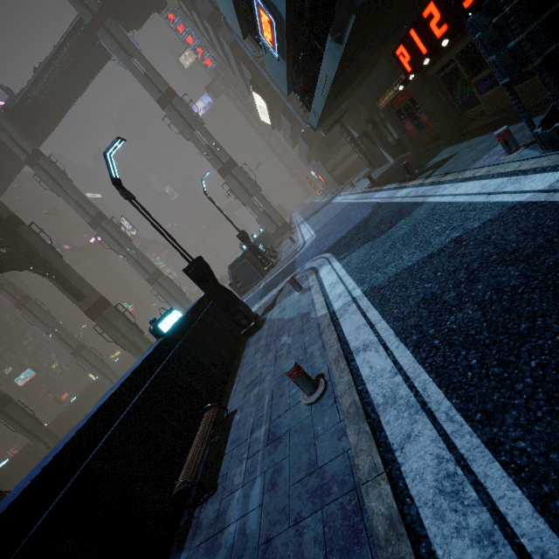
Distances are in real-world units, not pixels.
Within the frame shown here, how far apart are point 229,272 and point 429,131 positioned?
12514 mm

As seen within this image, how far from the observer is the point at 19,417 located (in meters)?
27.3

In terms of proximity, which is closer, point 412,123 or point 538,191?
point 538,191

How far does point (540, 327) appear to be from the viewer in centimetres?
259

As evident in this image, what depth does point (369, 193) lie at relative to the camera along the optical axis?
14.4m

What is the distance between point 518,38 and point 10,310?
80.1m

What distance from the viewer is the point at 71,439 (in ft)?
12.7

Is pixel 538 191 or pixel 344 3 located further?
pixel 344 3

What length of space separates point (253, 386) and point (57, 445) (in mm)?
3364

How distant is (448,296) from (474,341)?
3.26 feet

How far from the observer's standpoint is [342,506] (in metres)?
2.59

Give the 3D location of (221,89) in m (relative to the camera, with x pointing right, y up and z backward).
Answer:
(-11.48, 37.53, -55.22)

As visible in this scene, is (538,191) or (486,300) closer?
(486,300)

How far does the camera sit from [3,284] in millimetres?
34906

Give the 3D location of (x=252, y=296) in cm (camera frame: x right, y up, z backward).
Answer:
(-142, -91, -1491)

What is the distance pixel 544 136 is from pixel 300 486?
6433mm

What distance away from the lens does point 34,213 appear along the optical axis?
257 ft

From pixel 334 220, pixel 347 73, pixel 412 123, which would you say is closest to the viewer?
pixel 347 73

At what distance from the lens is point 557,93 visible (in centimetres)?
409

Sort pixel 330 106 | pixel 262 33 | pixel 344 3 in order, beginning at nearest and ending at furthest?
pixel 344 3
pixel 262 33
pixel 330 106

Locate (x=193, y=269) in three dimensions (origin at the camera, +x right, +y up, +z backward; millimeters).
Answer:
(-2655, 310, -8625)

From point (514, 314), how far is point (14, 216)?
30.8m

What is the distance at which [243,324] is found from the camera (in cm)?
902
